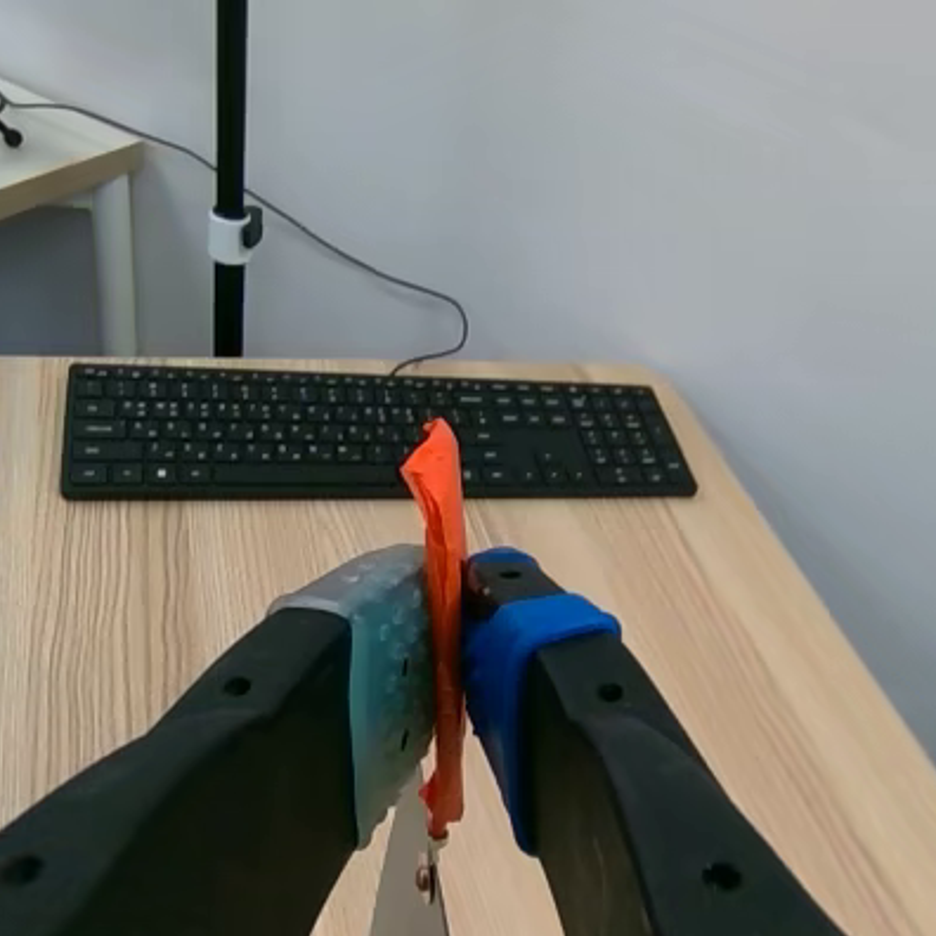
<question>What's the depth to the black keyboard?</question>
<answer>61.3 centimeters</answer>
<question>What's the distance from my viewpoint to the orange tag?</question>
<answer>12.3 centimeters</answer>
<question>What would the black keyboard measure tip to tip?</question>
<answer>40.6 centimeters</answer>
